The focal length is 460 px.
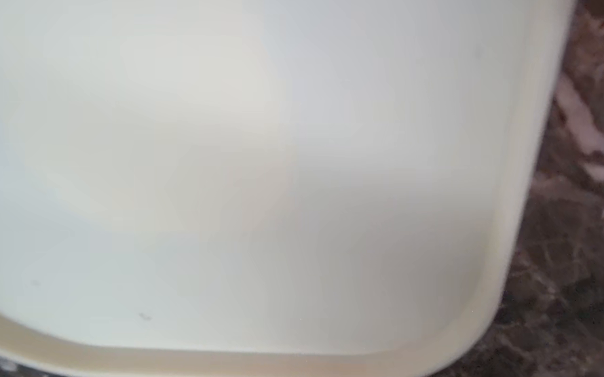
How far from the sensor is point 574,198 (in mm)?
96

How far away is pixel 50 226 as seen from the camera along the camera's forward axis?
0.087m

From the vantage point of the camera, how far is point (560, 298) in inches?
3.84

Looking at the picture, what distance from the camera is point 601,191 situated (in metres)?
0.095

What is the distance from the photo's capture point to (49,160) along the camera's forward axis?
7.8 cm

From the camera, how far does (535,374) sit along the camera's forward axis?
0.326 ft

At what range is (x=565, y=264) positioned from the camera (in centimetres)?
9.7

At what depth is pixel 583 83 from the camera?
9.5 cm
